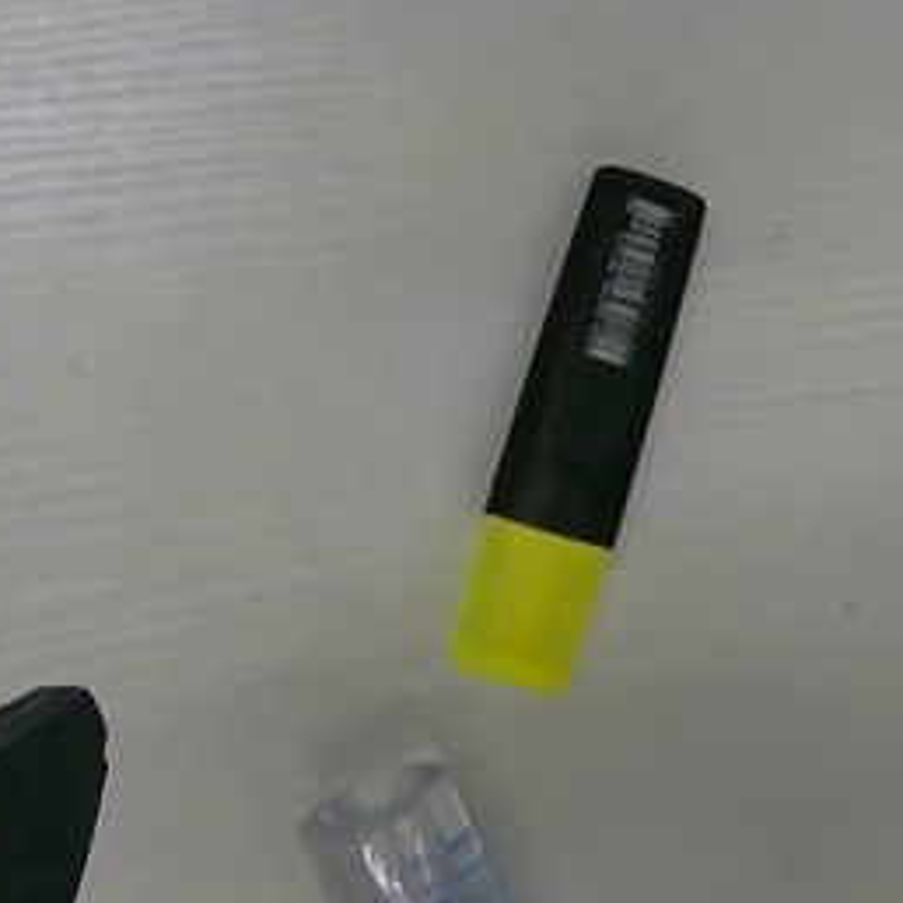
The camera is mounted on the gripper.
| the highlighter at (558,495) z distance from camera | 10.6 inches |
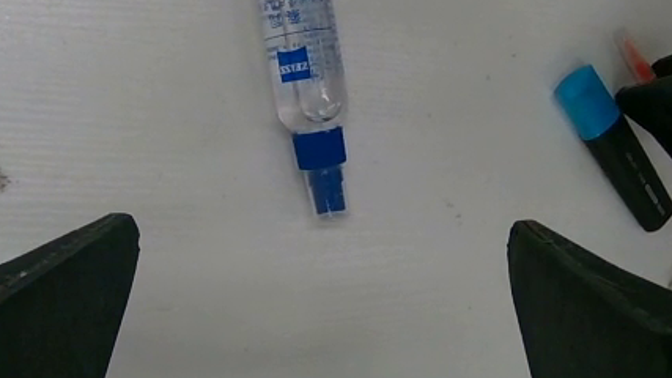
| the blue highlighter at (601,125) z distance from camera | 12.8 inches |
